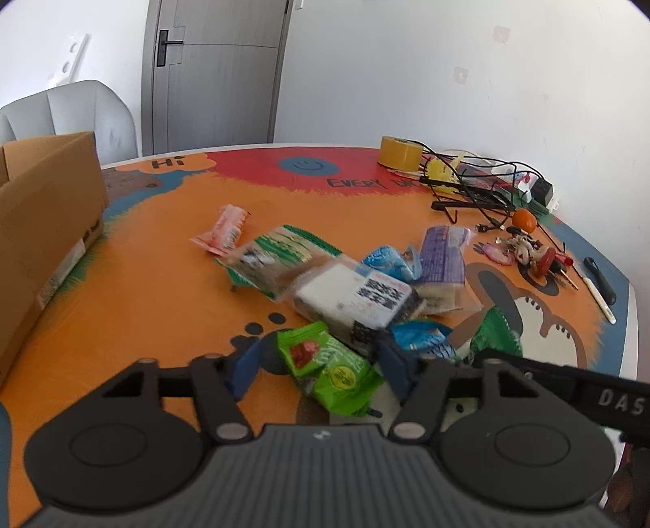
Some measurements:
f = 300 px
Q: Please report the distance between the lens and the light green snack packet seen at (330,365). [millimetres] No need to be exact. Digits only.
A: 141
Q: How much extra depth does the surface at (129,245) have over the black code label seen at (357,295) in millimetres? No need to be exact. Digits only.
A: 46
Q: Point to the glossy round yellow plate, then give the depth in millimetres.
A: No glossy round yellow plate in view
Q: Depth estimate for the surface at (233,520), please. [millimetres] No need to be exact. Digits only.
A: 35
Q: Point to the grey door.
A: (215,76)
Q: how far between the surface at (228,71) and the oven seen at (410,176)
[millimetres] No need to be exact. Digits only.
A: Oven not found
Q: Does the surface at (445,80) appear closer to the camera than the surface at (522,186) in this picture? True or false?
A: False
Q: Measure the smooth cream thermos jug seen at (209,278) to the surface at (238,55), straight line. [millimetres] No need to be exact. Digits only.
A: Not in the image
